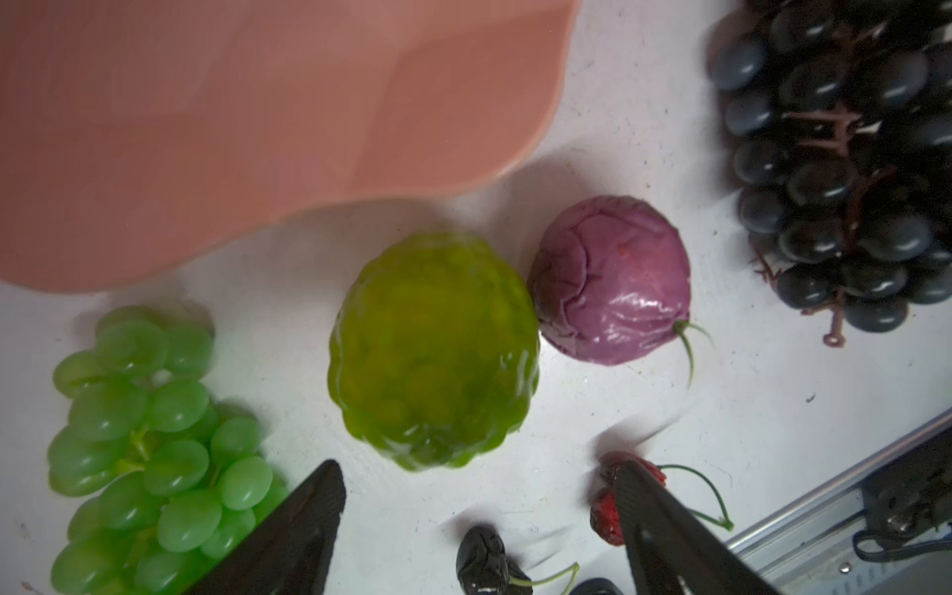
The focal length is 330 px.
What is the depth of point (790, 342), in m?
0.191
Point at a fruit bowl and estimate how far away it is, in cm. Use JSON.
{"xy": [193, 120], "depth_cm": 9.3}
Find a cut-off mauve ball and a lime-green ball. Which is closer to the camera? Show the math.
Cut-off mauve ball: at (610, 277), depth ≈ 11.0 cm
Lime-green ball: at (434, 339), depth ≈ 8.7 cm
Depths: 8.7 < 11.0
Closer: lime-green ball
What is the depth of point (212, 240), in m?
0.076
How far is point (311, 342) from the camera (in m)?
0.148
